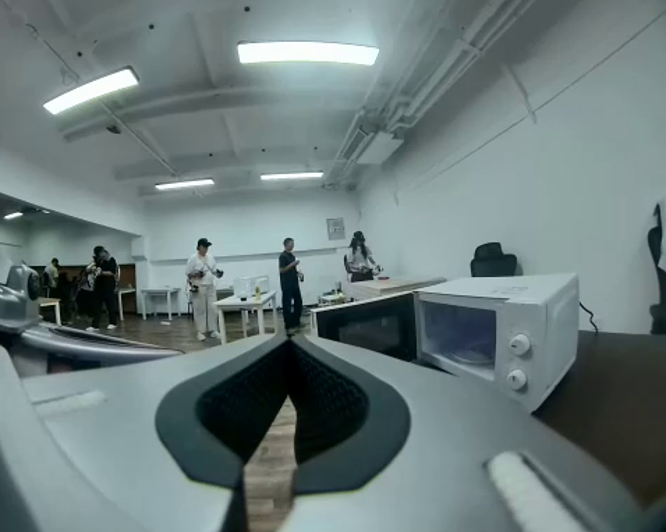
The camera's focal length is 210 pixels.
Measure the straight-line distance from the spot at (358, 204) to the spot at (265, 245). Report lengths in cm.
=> 259.5 cm
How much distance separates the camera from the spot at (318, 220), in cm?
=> 508.2 cm
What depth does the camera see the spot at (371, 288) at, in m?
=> 2.722 m
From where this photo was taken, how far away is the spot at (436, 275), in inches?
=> 118.0 in
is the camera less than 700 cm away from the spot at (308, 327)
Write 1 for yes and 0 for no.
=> 1
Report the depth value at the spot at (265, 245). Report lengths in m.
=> 4.783 m
